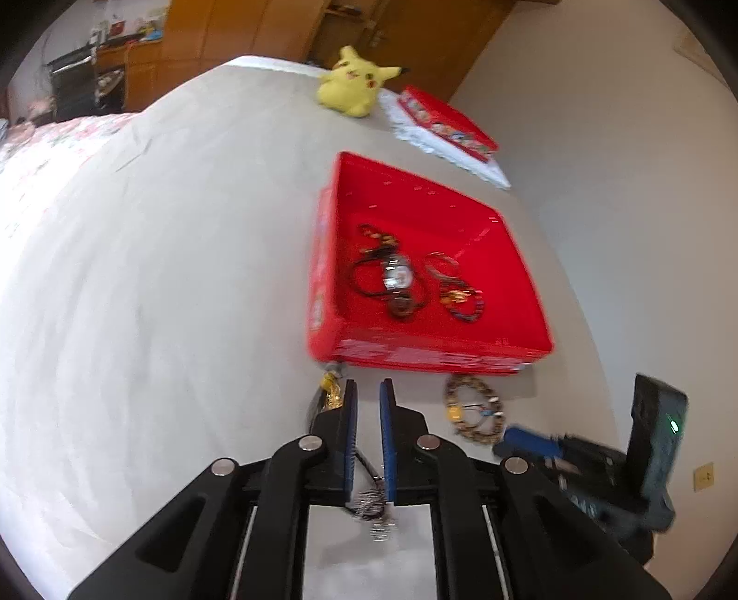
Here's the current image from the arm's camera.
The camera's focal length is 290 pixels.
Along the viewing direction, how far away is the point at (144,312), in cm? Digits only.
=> 18.2
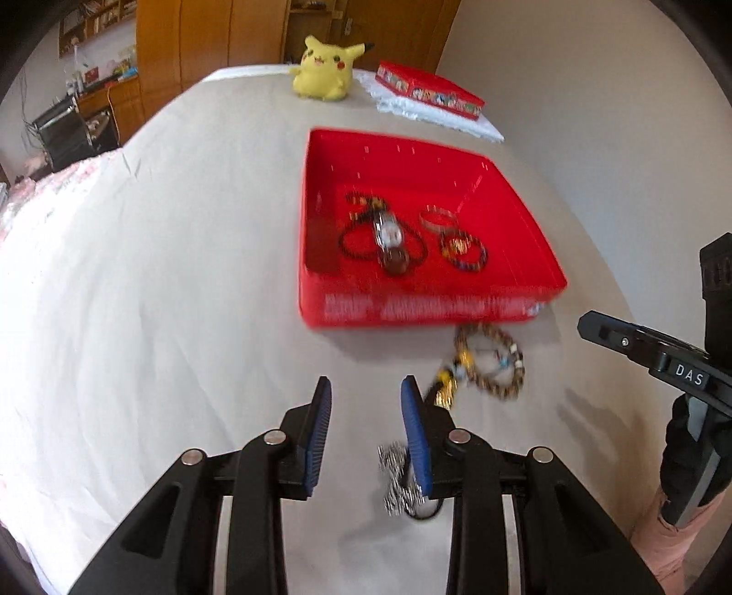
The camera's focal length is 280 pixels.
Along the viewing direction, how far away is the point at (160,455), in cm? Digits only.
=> 14.4
